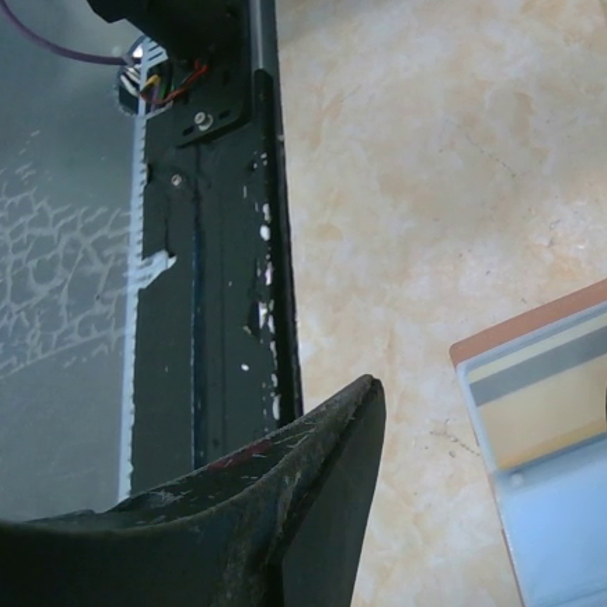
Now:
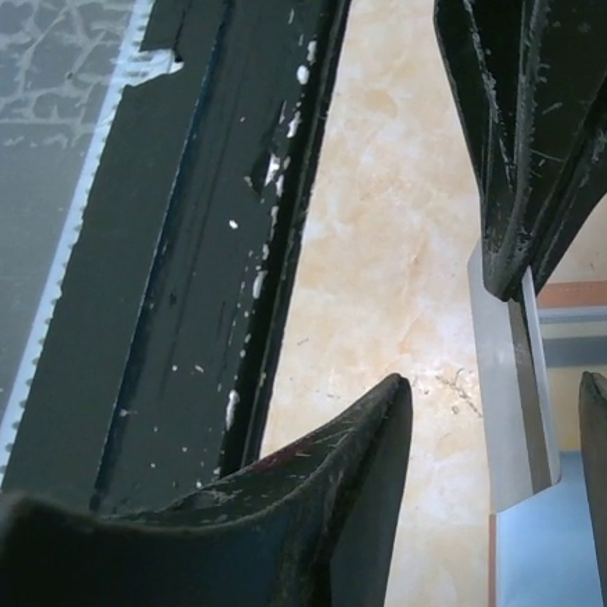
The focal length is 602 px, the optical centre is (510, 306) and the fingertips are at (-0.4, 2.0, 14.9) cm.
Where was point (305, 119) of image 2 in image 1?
[277, 267]
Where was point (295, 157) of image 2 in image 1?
[277, 298]
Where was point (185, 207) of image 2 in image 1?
[206, 366]
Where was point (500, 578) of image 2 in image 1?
[521, 577]
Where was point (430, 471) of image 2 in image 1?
[447, 510]
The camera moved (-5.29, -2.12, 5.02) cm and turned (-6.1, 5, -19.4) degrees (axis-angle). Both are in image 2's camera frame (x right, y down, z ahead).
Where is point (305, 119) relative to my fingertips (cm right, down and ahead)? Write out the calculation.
In image 1: (277, 267)
Lens distortion: small
Corrected for the turn = (277, 267) rotated by (6.1, -5, 19.4) degrees = (249, 111)
Parallax in x = 249 − 305 = -56 px
Pixels from centre = 249 − 510 = -261 px
Depth = (focal length × move right − pixels from centre × move ahead) ÷ parallax = (602 × (-5.29) − (-261) × 5.02) ÷ (-56) = (-3184.58 − (-1310.22)) ÷ (-56) = -1874.36 ÷ (-56) = 33.5 cm
Right of the camera = (x − centre x) × depth ÷ focal length = (305 − 510) × 33.5 ÷ 602 = -11.4 cm
Down from the camera = (y − centre y) × depth ÷ focal length = (119 − 306) × 33.5 ÷ 602 = -10.4 cm
From the fingertips = (right, down, depth) − fingertips = (-11.4, -10.4, 33.5) − (-0.4, 2.0, 14.9) = (-11.0, -12.4, 18.6) cm
Between the fingers? no
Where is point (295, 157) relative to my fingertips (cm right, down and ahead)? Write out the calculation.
In image 1: (277, 298)
Lens distortion: small
Corrected for the turn = (277, 298) rotated by (6.1, -5, 19.4) degrees = (239, 143)
Parallax in x = 239 − 295 = -56 px
Pixels from centre = 239 − 510 = -271 px
Depth = (focal length × move right − pixels from centre × move ahead) ÷ parallax = (602 × (-5.29) − (-271) × 5.02) ÷ (-56) = (-3184.58 − (-1360.42)) ÷ (-56) = -1824.16 ÷ (-56) = 32.6 cm
Right of the camera = (x − centre x) × depth ÷ focal length = (295 − 510) × 32.6 ÷ 602 = -11.6 cm
Down from the camera = (y − centre y) × depth ÷ focal length = (157 − 306) × 32.6 ÷ 602 = -8.1 cm
From the fingertips = (right, down, depth) − fingertips = (-11.6, -8.1, 32.6) − (-0.4, 2.0, 14.9) = (-11.2, -10.1, 17.7) cm
Between the fingers? no
